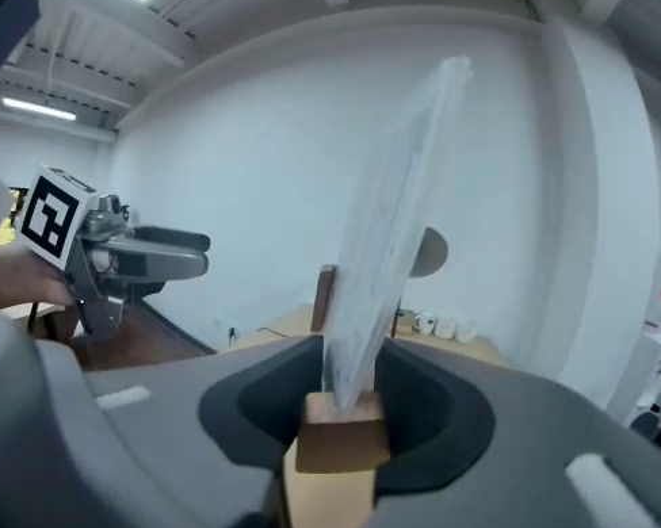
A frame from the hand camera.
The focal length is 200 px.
Is the spot at <256, 100> at a shallower depth than the spot at <388, 108>? Yes or no?

no

Now find how far the spot at <275, 201> is from the spot at <165, 313>.

184.7 cm

What's the distance from my viewpoint to the spot at <165, 313>?

189.7 cm

The spot at <226, 167> nearer to the lens than the spot at <516, 226>? Yes or no?

no

